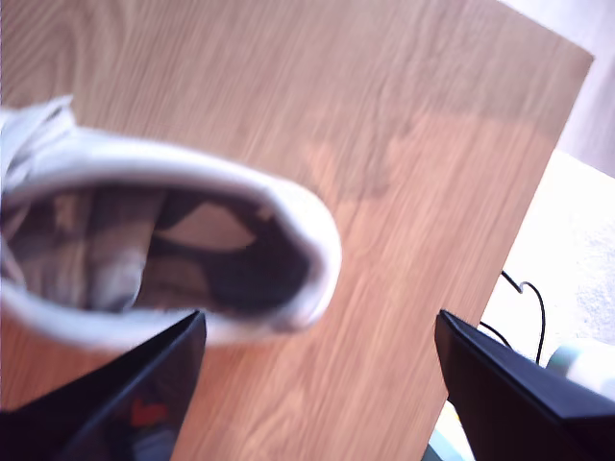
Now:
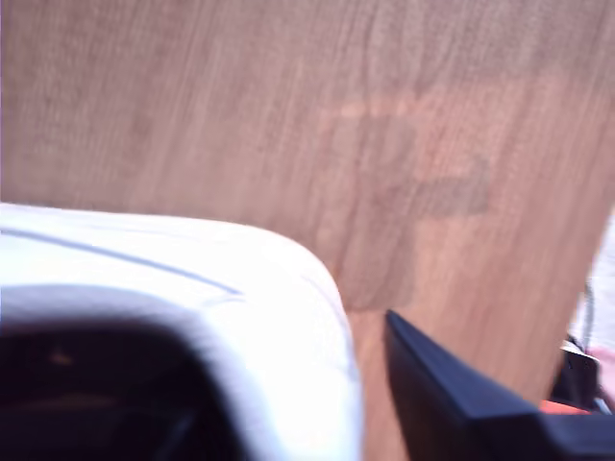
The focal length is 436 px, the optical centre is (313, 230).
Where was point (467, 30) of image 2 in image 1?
[437, 102]
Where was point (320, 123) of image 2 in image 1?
[344, 148]
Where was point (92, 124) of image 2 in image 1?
[211, 135]
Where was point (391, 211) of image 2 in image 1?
[382, 206]
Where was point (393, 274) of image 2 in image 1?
[380, 246]
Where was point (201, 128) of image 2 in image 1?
[273, 144]
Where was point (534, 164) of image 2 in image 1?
[474, 187]
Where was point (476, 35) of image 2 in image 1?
[442, 105]
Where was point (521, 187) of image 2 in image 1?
[464, 200]
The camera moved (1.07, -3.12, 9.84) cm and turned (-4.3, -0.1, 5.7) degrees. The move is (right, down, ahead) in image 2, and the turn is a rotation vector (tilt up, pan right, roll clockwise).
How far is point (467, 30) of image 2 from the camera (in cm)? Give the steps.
Same point in image 1: (437, 102)
Lens distortion: small
With the camera's turn undone = (437, 102) rotated by (4.3, 0.1, -5.7) degrees = (426, 53)
Shift in x = 426 - 467 = -41 px
Pixels from centre = 426 - 313 = 113 px
Depth = (focal length * move right - pixels from centre * move ahead) / shift = (436 * 1.07 - 113 * 9.84) / (-41) = (466.52 - 1111.92) / (-41) = -645.4 / (-41) = 15.7 cm
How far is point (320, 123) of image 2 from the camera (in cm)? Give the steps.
Same point in image 1: (344, 148)
Lens distortion: small
With the camera's turn undone = (344, 148) rotated by (4.3, 0.1, -5.7) degrees = (335, 111)
Shift in x = 335 - 320 = 15 px
Pixels from centre = 335 - 313 = 22 px
Depth = (focal length * move right - pixels from centre * move ahead) / shift = (436 * 1.07 - 22 * 9.84) / 15 = (466.52 - 216.48) / 15 = 250.04 / 15 = 16.7 cm
